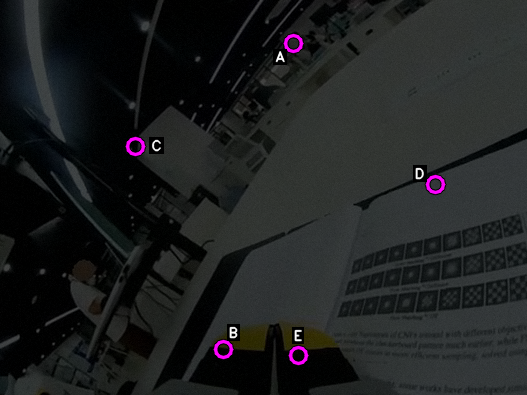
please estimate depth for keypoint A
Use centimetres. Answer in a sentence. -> The camera is 451.1 cm from keypoint A.
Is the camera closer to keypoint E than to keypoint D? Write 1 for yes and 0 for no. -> 1
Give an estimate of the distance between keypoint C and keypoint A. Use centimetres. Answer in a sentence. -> It comes to 393.9 cm.
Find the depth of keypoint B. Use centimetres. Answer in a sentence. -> Its depth is about 7.6 cm.
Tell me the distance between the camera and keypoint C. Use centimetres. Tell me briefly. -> Depth: 439.2 cm.
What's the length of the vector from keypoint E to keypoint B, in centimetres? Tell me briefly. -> ~2.8 cm
